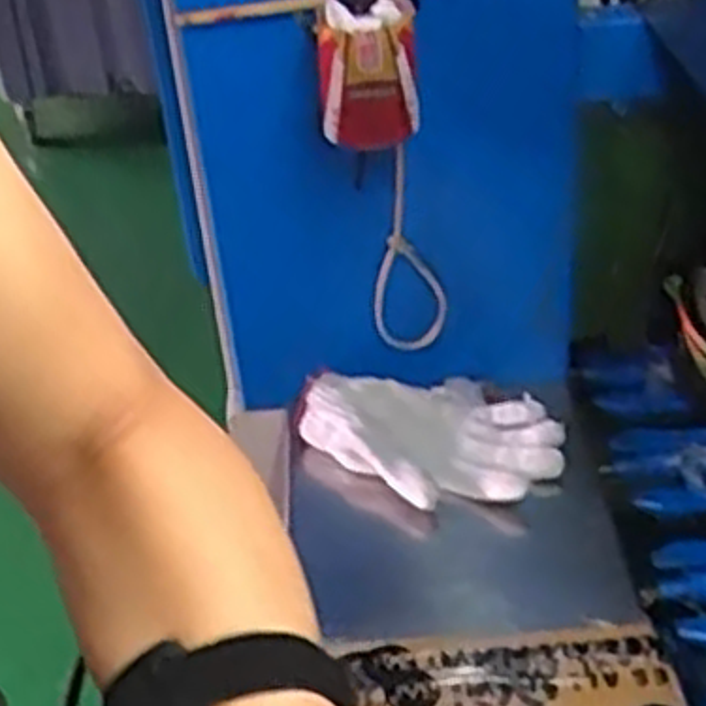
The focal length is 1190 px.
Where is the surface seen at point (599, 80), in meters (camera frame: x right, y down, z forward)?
(0.179, -0.198, 0.870)

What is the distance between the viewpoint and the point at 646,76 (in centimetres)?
86.4

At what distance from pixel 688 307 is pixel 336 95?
1.245 ft

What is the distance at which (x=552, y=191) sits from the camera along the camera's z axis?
3.046ft

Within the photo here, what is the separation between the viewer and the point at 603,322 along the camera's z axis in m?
1.053

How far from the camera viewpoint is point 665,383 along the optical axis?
1030 mm

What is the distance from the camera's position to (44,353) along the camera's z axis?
335mm

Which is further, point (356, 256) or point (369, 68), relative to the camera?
point (356, 256)

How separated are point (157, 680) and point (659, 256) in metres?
0.740

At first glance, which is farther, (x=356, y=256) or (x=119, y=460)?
(x=356, y=256)

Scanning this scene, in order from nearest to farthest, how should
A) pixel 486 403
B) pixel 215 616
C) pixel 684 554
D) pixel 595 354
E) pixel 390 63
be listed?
pixel 215 616 → pixel 390 63 → pixel 684 554 → pixel 486 403 → pixel 595 354

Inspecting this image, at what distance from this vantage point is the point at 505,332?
0.975m

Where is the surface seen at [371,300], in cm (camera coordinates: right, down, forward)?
(1.5, -4.3, 96.8)

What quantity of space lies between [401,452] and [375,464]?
0.075 ft

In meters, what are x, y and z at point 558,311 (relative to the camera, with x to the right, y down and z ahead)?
(0.167, -0.034, 0.972)

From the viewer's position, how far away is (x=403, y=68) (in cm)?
78.3

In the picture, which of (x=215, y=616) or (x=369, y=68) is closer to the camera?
(x=215, y=616)

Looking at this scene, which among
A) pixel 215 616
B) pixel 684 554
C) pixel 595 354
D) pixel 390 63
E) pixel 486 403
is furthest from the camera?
pixel 595 354

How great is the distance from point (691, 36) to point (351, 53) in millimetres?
212

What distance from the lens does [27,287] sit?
1.087 feet

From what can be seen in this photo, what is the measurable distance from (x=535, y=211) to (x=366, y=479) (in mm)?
248

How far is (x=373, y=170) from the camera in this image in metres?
0.907

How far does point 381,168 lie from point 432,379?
0.189m
